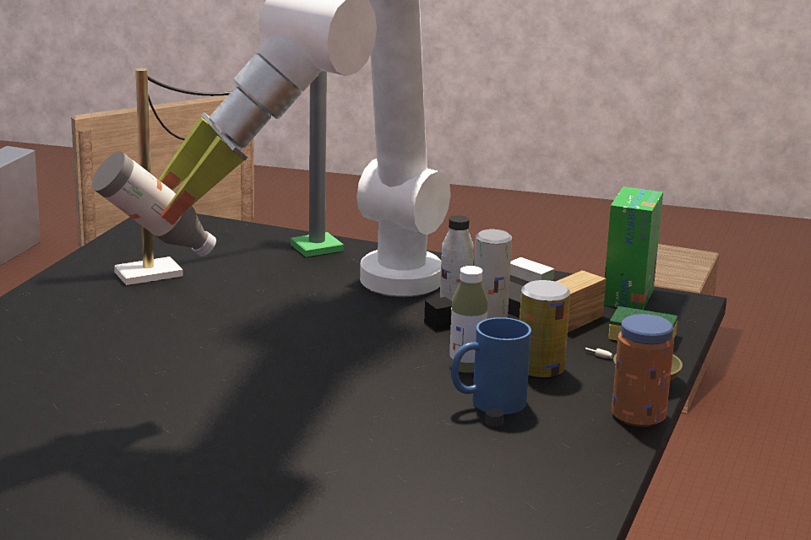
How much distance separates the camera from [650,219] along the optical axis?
224.5cm

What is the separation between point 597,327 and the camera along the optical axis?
2.240 metres

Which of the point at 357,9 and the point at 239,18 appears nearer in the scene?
the point at 357,9

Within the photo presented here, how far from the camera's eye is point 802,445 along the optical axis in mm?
3736

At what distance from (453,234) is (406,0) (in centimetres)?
35.1

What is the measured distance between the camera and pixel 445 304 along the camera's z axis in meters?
2.217

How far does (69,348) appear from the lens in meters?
2.119

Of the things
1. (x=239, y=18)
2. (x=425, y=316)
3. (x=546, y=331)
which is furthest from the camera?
(x=239, y=18)

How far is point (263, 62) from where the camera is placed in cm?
183.9

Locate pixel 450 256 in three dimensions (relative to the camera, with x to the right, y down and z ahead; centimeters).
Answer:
(6.7, -1.9, 225.4)

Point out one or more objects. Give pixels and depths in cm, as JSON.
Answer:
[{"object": "block", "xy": [530, 270], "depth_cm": 238.9}, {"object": "jar", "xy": [643, 370], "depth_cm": 191.6}]

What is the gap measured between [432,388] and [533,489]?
0.286 metres

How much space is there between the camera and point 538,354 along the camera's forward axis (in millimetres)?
2056

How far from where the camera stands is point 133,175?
1825mm

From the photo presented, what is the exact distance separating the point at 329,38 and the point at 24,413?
2.025ft

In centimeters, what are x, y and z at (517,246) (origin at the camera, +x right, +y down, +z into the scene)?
(36.4, -7.5, 495.0)

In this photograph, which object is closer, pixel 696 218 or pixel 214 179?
pixel 214 179

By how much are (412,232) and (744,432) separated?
176.0 cm
